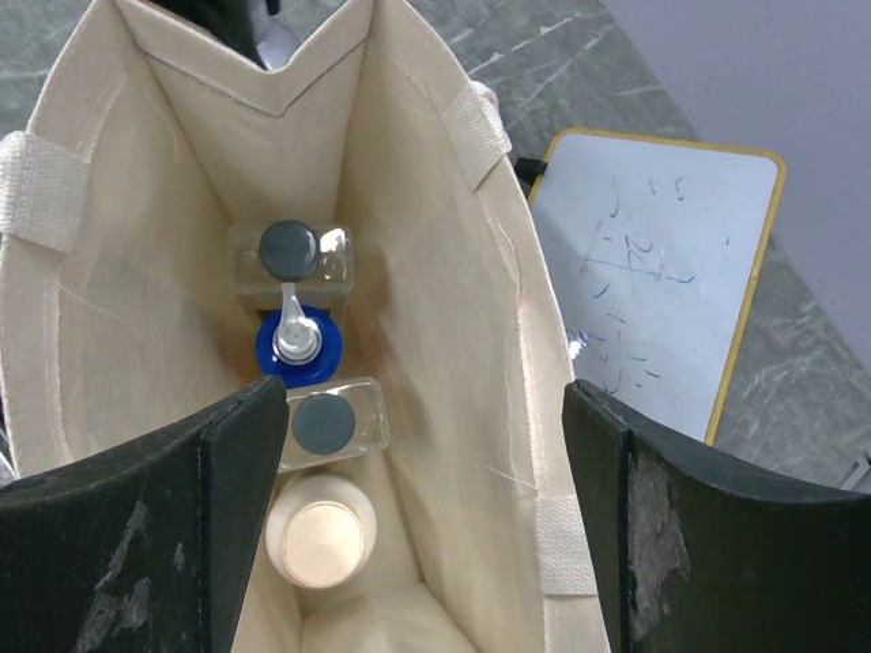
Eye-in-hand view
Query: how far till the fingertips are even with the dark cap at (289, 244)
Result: 0.149 m
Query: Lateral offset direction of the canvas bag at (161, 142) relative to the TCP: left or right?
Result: left
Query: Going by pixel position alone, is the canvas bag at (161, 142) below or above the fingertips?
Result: above
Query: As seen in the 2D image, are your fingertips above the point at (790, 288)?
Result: no
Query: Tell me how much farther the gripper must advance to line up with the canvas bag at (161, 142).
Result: 0.154 m
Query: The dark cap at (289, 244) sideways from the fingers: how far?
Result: 0.088 m to the left
